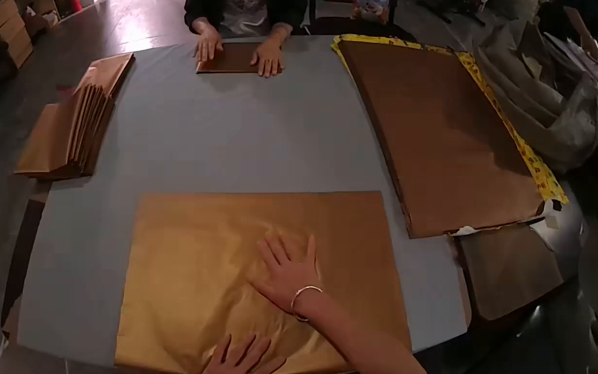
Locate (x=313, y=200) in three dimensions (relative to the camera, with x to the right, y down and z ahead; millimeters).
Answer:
(29, 27, 596)

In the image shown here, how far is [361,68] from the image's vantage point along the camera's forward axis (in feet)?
2.77

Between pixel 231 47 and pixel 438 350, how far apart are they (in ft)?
4.05

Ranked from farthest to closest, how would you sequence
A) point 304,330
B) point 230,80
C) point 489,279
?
point 230,80
point 489,279
point 304,330

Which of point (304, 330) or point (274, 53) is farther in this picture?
point (274, 53)

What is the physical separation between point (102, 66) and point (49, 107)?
0.807 feet

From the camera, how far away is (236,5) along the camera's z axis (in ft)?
2.94

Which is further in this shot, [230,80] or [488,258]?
[230,80]

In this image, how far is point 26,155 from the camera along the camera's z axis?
52.6 cm

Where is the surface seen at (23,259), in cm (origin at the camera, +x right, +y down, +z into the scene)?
(-59.3, 16.2, 42.4)

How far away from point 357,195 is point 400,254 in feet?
0.50

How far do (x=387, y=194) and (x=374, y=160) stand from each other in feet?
0.28

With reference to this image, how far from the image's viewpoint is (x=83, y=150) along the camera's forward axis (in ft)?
1.76

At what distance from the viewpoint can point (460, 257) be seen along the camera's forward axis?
0.55 meters

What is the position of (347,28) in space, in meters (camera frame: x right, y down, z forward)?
(0.244, -0.721, 1.220)

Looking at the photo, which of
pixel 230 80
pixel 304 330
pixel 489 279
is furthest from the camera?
pixel 230 80

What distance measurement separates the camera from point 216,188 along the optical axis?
1.923 feet

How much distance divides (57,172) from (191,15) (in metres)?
0.73

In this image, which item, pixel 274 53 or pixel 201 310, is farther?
pixel 274 53

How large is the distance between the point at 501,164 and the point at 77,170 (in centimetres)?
106.7

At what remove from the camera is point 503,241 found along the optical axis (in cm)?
58.4

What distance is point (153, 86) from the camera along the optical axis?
0.73m

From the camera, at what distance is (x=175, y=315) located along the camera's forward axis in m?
0.44
